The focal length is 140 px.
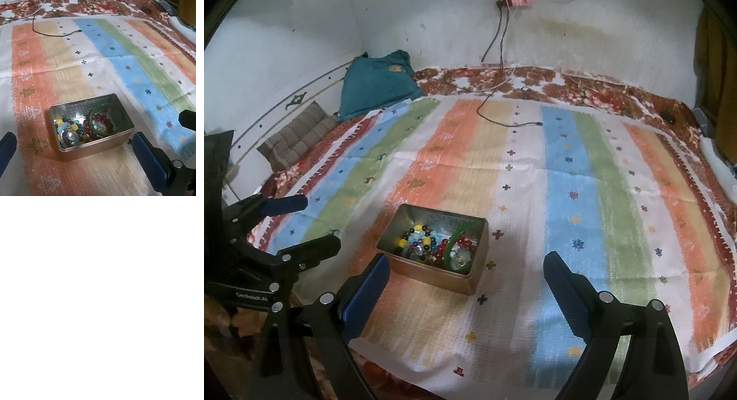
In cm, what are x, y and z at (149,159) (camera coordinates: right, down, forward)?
(3.6, 4.1, 8.7)

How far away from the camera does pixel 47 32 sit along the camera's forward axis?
1.801 feet

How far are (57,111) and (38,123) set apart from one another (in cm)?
5.7

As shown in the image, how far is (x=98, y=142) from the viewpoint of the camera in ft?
0.752

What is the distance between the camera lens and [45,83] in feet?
1.209

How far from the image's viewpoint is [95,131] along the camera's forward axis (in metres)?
0.301

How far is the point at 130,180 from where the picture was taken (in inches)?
9.38

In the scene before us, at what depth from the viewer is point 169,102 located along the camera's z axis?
1.340 ft

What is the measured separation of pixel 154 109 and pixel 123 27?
1.795 feet

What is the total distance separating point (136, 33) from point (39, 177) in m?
0.765

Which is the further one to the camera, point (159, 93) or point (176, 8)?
point (176, 8)

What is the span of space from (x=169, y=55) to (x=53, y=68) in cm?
55.2

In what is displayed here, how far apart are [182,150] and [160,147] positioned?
73mm

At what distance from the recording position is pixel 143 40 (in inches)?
26.16

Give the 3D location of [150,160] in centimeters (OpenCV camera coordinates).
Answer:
(3.6, 4.1, 8.4)

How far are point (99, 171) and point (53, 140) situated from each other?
0.111m

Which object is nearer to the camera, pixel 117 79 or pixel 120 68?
pixel 117 79

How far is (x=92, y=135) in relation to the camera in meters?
0.293

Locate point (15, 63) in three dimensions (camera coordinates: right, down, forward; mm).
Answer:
(-262, -111, 394)

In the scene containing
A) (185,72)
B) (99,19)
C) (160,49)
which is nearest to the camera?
(185,72)

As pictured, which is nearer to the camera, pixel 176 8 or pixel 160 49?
pixel 160 49

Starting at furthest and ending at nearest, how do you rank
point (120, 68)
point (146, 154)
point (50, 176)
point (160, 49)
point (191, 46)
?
point (191, 46)
point (160, 49)
point (120, 68)
point (50, 176)
point (146, 154)

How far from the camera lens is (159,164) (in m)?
0.075
